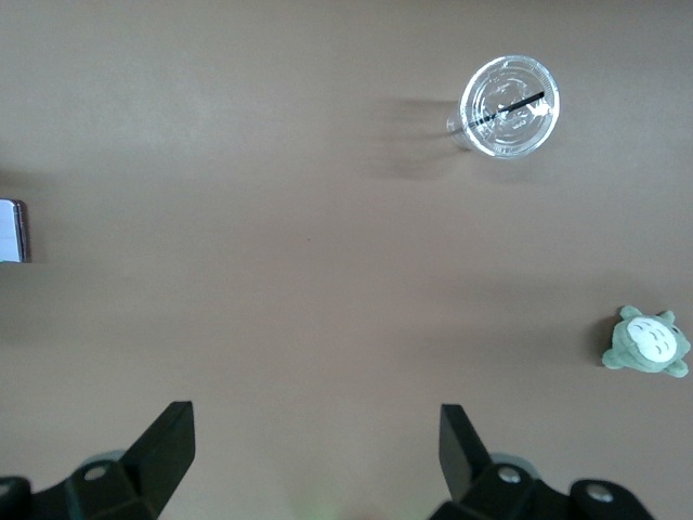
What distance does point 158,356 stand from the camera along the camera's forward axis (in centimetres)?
61.6

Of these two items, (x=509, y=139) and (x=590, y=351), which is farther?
(x=590, y=351)

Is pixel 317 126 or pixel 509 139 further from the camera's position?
pixel 317 126

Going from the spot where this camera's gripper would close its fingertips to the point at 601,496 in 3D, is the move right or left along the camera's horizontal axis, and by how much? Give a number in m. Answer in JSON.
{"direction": "right", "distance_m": 0.068}

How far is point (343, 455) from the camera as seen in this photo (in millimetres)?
649

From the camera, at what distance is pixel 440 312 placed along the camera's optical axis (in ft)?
1.977

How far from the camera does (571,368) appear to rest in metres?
0.620

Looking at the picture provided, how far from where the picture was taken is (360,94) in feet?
1.781

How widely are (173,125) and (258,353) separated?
0.337 metres

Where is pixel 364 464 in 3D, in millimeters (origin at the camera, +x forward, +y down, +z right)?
(652, 317, 24)

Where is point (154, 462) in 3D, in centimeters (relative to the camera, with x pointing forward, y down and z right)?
(11.8, 5.7, -5.6)

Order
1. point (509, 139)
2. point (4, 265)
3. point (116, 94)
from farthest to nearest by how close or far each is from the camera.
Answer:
point (4, 265)
point (116, 94)
point (509, 139)

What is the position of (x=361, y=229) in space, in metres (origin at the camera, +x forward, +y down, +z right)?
(0.578, -0.045, 0.016)

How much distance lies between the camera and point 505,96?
0.419m

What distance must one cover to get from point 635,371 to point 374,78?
56.8cm

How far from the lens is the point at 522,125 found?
0.420 metres

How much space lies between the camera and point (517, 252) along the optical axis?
1.920 feet

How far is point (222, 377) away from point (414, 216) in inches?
14.44

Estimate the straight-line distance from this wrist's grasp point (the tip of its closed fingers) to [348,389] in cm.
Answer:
48.1

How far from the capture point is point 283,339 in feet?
2.002

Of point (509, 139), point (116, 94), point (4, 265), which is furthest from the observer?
point (4, 265)

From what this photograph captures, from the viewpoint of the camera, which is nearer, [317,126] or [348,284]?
[317,126]

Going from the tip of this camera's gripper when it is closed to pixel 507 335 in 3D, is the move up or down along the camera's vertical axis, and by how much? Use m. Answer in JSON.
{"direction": "down", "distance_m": 0.048}

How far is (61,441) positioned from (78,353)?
15.3 centimetres

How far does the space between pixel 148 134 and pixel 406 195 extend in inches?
13.90

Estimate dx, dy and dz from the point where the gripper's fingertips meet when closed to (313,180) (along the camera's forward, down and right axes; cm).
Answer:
(40.1, -16.9, -3.7)

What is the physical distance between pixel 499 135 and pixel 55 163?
565 millimetres
